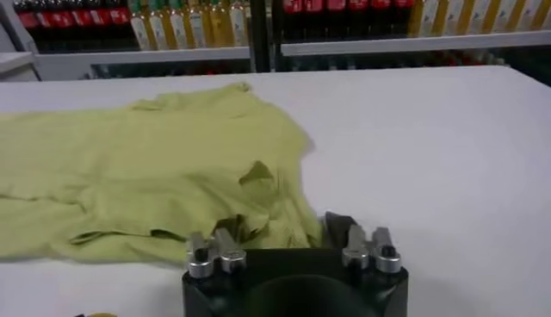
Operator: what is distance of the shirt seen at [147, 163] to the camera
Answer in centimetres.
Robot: 32.3 centimetres
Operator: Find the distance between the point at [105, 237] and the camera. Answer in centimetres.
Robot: 23.3 centimetres
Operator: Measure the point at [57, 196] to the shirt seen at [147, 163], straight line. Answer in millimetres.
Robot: 88 millimetres
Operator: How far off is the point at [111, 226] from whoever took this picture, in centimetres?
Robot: 23.6 centimetres
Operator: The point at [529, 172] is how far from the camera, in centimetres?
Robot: 27.5 centimetres
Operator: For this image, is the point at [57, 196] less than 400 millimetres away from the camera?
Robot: yep
